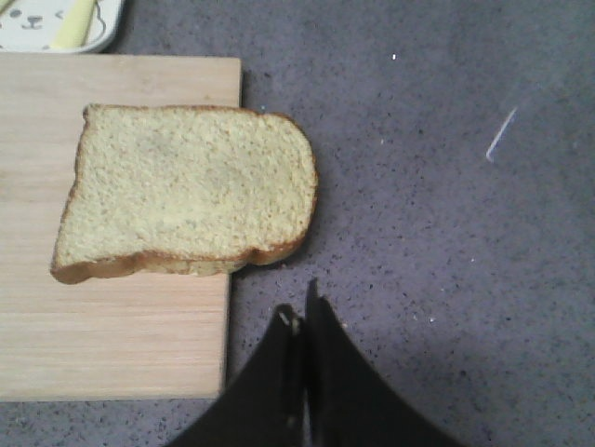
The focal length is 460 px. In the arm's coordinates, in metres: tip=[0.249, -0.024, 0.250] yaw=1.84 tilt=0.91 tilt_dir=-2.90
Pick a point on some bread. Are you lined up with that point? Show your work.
Bread: pixel (203, 191)
Where the gripper would land if it went straight down: (298, 421)
Error right in the picture ~ -0.055 m
Error up in the picture ~ 0.121 m
Picture right, in the arm's axes = (cos(yaw), sin(yaw)) = (cos(1.84), sin(1.84)) = (-0.266, 0.964)
Picture up, in the arm's axes = (-sin(yaw), cos(yaw)) = (-0.964, -0.266)
Move = error right * picture right + error up * picture up = -0.055 * (-0.266, 0.964) + 0.121 * (-0.964, -0.266) = (-0.102, -0.085) m
Target = tip + move = (0.249, -0.024) + (-0.102, -0.085) = (0.147, -0.109) m
Distance to move = sqrt((-0.102)**2 + (-0.085)**2) = 0.133 m
Lined up (within 0.02 m)? 0.133 >= 0.02, so no
